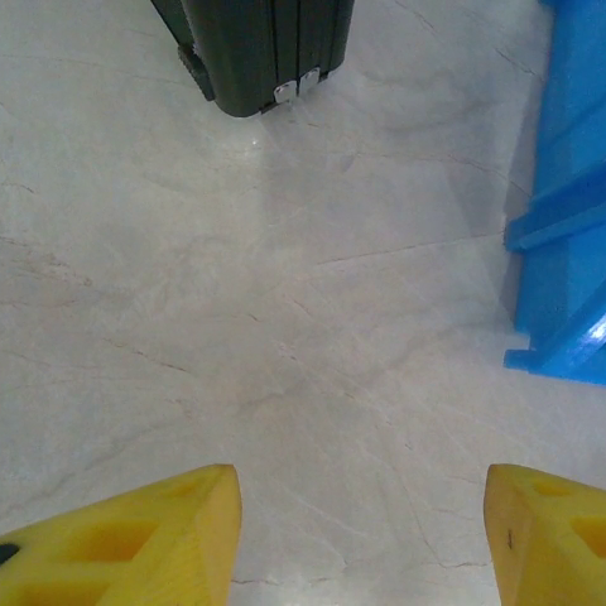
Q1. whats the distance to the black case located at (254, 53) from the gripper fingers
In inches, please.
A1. Estimated at 6.1 in.

